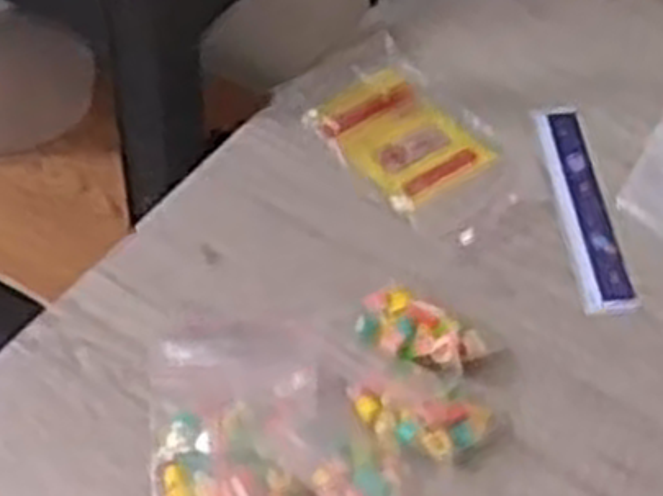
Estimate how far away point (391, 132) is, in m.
0.770
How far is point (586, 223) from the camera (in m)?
0.754
